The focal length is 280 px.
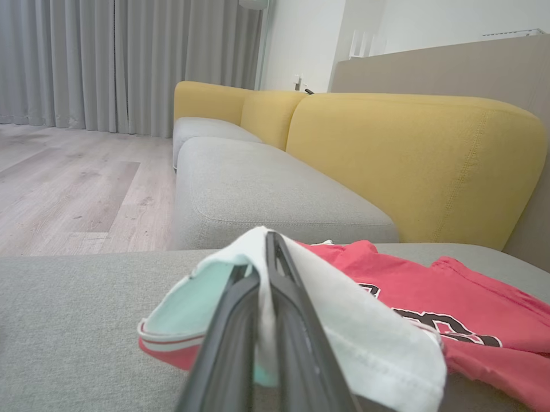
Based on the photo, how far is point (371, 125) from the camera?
0.976 m

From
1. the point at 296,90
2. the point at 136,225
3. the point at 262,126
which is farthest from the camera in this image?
the point at 296,90

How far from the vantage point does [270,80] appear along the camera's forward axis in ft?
9.699

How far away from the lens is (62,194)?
1.350 meters

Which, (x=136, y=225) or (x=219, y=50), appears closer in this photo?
(x=136, y=225)

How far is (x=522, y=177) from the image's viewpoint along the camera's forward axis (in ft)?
2.339

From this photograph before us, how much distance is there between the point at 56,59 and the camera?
109.39 inches

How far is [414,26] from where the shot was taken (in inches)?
61.39

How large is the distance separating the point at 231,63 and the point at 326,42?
180.5cm

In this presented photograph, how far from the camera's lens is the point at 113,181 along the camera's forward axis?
64.98 inches

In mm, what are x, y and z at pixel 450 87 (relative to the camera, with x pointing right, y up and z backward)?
(649, 441, -1065)

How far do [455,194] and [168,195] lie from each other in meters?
1.376

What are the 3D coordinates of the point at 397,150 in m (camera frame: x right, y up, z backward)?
(0.363, 0.163, -0.848)

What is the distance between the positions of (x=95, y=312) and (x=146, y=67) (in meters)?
3.526

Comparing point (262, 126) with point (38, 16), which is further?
point (38, 16)

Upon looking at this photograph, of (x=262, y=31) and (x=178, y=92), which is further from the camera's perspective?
(x=262, y=31)

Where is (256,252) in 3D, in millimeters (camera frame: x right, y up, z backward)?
(-6, -15, -91)

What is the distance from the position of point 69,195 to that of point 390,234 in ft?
4.850

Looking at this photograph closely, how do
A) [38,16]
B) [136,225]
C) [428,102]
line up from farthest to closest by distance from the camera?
[38,16] → [136,225] → [428,102]

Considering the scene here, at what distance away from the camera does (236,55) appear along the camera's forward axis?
3361 millimetres

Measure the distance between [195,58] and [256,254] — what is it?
3686 mm

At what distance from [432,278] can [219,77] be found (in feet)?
11.620

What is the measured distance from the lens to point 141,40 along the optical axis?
117.66 inches
